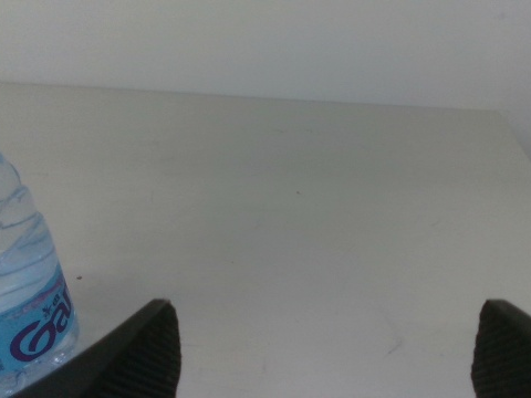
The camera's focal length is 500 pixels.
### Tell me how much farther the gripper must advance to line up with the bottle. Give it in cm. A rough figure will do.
~10 cm.

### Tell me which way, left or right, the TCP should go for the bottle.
Left.

